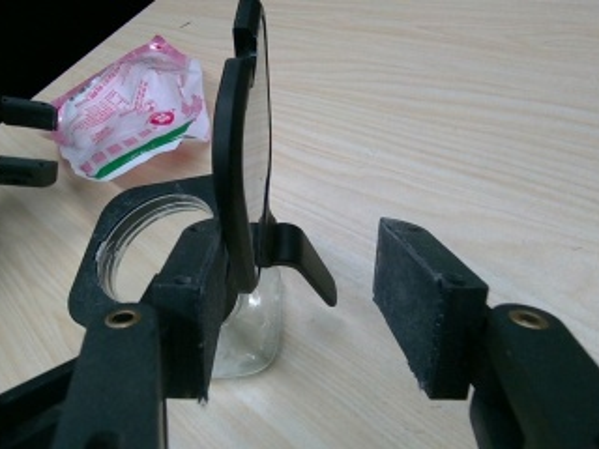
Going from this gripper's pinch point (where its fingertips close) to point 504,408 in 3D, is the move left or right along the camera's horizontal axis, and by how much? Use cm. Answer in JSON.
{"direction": "right", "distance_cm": 3.3}

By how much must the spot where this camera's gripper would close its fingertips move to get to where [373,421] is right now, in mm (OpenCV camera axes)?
(34, 84, 76)

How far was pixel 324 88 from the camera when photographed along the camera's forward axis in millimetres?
338

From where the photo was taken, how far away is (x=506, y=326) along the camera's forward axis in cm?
6.9

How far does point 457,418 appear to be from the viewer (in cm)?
18.3

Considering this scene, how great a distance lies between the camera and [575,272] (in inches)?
8.20

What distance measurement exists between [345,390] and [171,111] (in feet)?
0.791

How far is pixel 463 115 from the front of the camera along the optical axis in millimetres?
286

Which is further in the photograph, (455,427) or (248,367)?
(248,367)

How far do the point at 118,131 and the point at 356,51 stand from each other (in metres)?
0.212

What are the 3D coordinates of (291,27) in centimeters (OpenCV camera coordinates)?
(-0.9, -19.8, 40.7)

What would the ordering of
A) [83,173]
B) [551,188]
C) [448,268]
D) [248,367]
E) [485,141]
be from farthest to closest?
[83,173] > [485,141] > [551,188] > [248,367] > [448,268]

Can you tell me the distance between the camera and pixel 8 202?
1.156 ft

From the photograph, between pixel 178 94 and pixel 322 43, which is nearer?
pixel 178 94

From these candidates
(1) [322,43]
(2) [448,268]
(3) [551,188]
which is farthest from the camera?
(1) [322,43]

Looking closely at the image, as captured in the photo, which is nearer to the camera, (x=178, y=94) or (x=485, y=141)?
(x=485, y=141)

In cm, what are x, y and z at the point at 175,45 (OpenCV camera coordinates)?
(-14.0, -20.2, 44.6)

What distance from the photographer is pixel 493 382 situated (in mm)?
71

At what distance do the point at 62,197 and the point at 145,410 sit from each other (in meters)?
0.348

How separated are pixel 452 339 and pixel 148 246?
0.808 ft

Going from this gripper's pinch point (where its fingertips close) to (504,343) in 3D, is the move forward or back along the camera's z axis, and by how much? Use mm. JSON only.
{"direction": "back", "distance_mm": 47}

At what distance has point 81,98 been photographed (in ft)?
1.220

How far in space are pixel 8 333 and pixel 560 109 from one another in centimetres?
39.6

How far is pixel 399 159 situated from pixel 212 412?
0.627 feet

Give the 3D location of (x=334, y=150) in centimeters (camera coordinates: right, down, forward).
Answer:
(2.4, -5.3, 29.4)

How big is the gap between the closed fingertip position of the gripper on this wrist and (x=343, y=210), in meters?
0.152

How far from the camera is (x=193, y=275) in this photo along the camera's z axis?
0.071 meters
